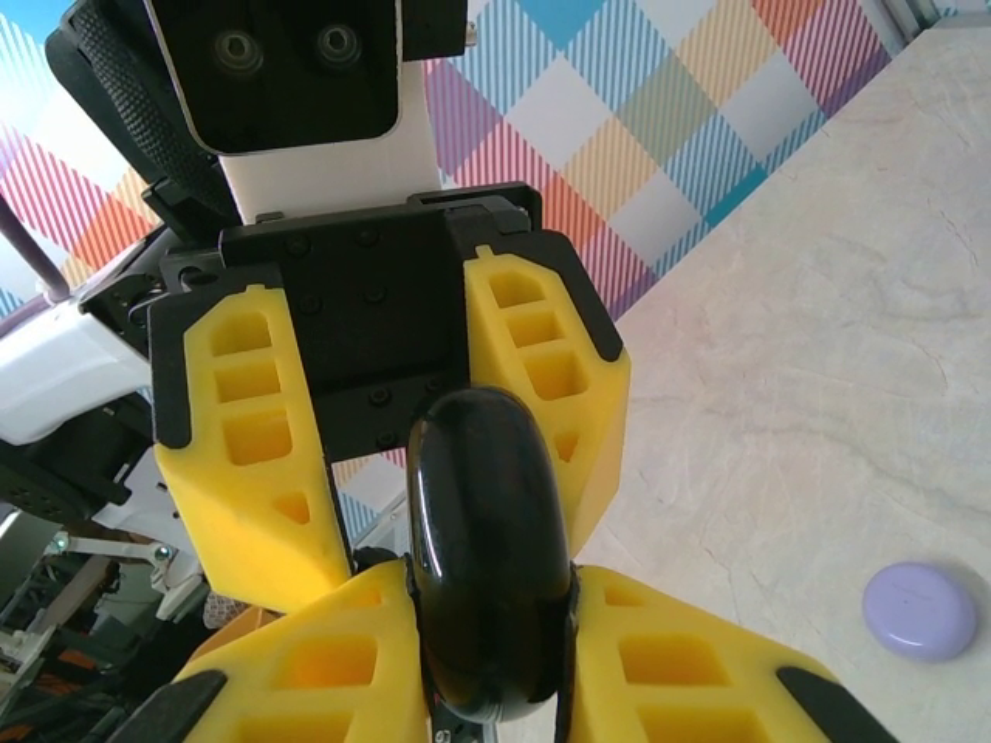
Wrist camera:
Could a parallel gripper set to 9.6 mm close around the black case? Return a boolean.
False
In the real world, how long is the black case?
About 41 mm.
